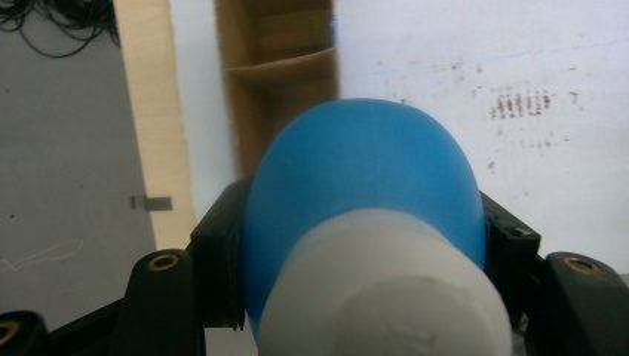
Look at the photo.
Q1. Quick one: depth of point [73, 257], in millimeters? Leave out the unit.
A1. 1243

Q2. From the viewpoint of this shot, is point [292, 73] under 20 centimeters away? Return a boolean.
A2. False

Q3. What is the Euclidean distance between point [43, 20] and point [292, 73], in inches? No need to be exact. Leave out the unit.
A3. 52

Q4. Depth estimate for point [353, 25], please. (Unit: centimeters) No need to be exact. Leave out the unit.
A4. 41

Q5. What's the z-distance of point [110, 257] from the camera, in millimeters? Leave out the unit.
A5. 1229

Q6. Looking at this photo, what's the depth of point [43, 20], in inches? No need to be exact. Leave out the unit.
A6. 45

